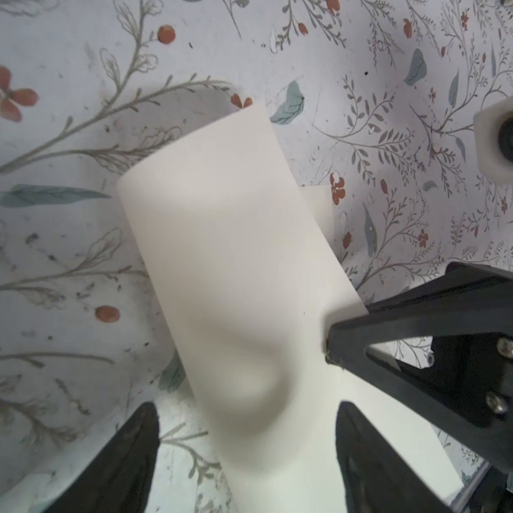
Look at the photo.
Please tell me if, in the camera image, the end effector must shift up or down to be aimed at the paper at (252, 285). Tell me briefly. Up.
Robot self-check: advance 79 millimeters in gripper direction; still short of the paper at (252, 285)? Nope
